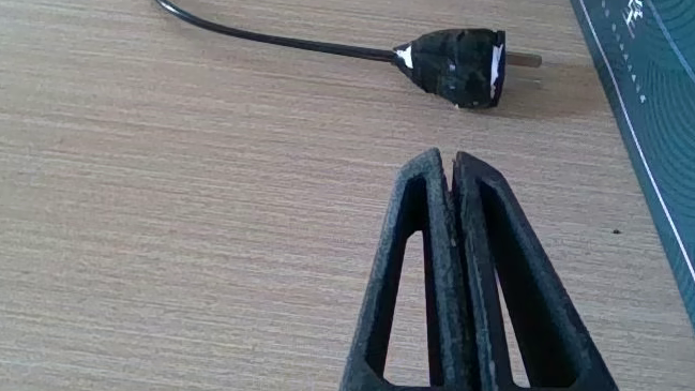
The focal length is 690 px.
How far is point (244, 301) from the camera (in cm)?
24.0
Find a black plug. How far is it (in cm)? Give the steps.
Position in the image: (452, 60)
Endpoints: (466, 29), (466, 107)
Size in pixels = 107 - 29 = 78 px
Real size ≈ 3.1 cm
Distance from the camera = focal length · real size / size in pixels = 690 · 3.1 / 78 = 27.4 cm
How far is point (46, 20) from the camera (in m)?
0.299
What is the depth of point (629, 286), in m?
0.251
